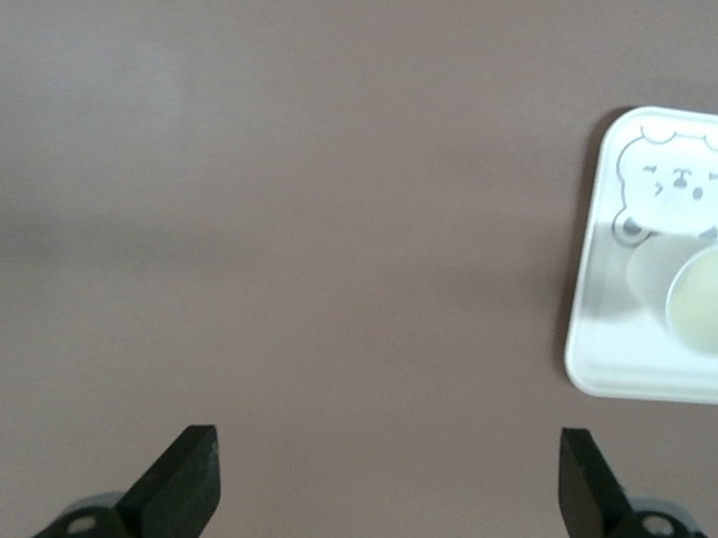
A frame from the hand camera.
The distance separating the cup @ (714, 293) from the fingertips is 32 cm.
